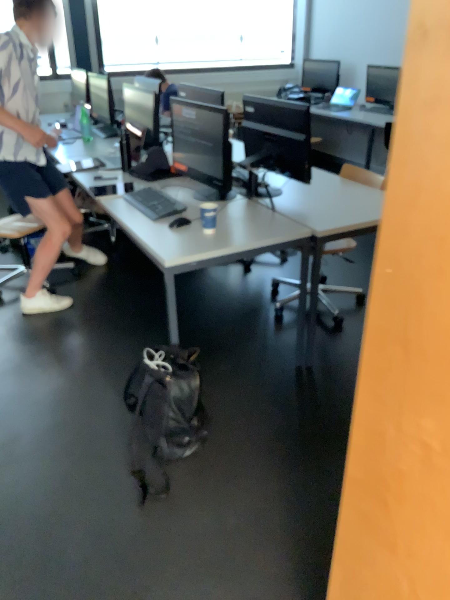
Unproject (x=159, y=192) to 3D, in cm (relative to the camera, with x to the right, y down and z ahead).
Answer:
(-36, -56, 279)

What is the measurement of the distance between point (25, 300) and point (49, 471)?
141 cm

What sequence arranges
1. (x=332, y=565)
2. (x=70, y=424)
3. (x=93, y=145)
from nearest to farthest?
1. (x=332, y=565)
2. (x=70, y=424)
3. (x=93, y=145)

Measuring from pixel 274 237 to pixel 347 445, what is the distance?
1.45 metres

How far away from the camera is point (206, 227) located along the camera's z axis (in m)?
2.30

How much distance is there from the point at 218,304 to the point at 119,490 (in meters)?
1.49

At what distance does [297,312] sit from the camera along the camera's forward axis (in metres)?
2.51

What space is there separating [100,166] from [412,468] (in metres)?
3.06

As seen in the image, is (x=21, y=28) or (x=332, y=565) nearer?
(x=332, y=565)

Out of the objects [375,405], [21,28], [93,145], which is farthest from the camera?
[93,145]

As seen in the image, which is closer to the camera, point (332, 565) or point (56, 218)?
point (332, 565)

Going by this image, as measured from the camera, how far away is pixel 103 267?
3.75 metres

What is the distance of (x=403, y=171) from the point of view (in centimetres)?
63

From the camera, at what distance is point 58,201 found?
9.52 feet

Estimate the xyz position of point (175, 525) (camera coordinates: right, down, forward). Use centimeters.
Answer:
(-17, 80, 175)

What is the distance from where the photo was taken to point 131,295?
10.9ft

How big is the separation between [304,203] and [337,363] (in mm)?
833

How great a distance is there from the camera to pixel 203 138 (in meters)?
2.64

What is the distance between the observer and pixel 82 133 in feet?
13.1

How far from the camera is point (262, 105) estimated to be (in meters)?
2.69

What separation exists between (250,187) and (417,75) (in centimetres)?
213

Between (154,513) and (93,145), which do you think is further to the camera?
(93,145)

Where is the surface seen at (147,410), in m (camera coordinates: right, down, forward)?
(-0.30, 0.45, 1.96)
